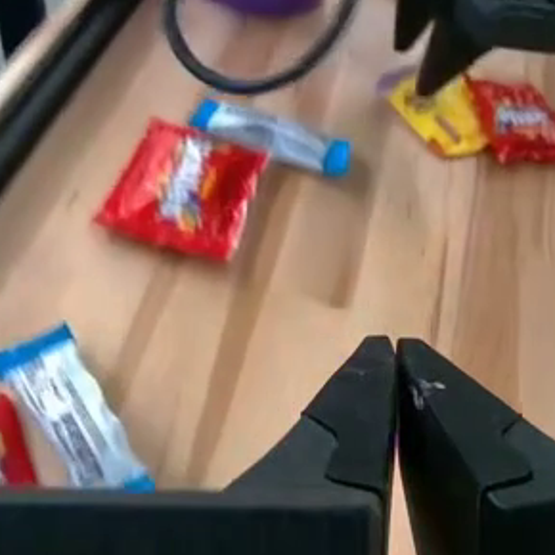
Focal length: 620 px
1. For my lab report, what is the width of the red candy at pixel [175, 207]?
6.8 cm.
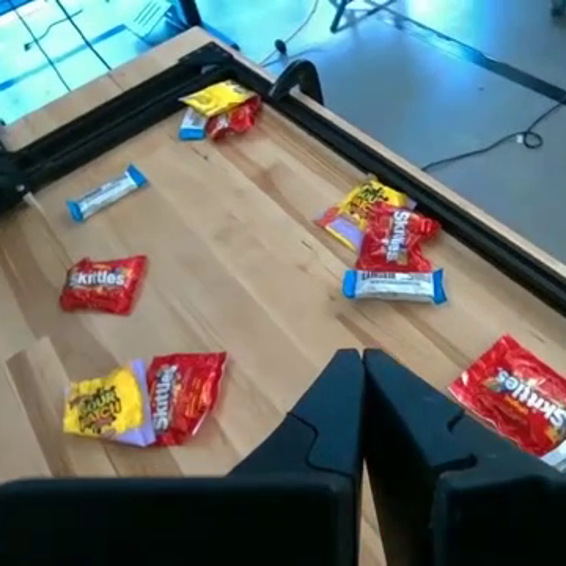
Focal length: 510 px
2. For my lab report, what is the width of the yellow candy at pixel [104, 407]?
7.3 cm.
